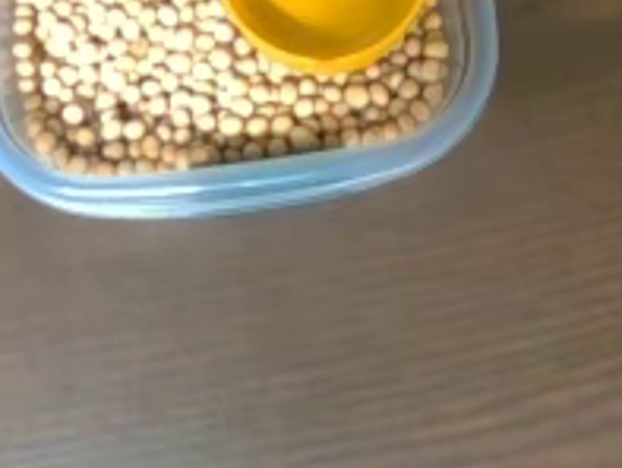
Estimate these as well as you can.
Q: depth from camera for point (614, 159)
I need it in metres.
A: 0.375 m
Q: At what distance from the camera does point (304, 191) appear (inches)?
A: 11.9 in
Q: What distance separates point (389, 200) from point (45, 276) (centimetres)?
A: 12.4 cm
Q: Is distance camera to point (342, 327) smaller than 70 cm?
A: yes
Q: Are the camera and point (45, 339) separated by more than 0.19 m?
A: yes
